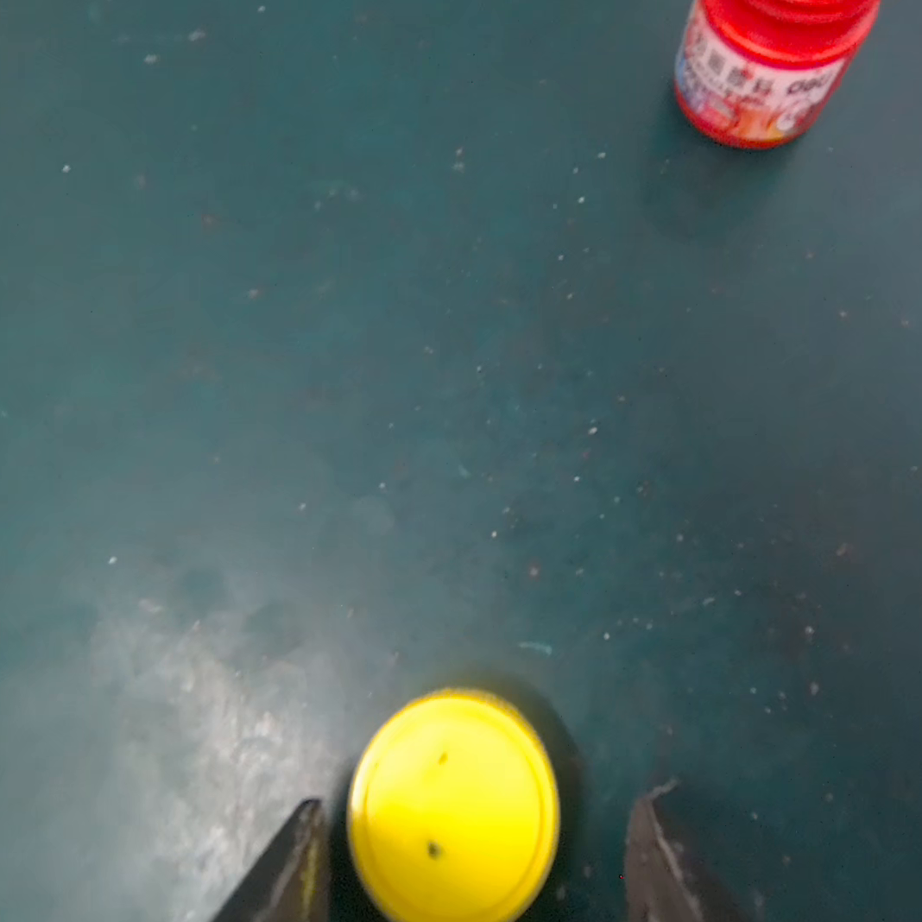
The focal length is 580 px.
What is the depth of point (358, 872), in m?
0.09
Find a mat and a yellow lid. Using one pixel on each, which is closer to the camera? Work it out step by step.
Mat: pixel (160, 356), depth ≈ 12.3 cm
Yellow lid: pixel (454, 817), depth ≈ 9.1 cm
Depths: 9.1 < 12.3
Closer to the camera: yellow lid
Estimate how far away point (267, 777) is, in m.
0.10
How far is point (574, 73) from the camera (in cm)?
13.7
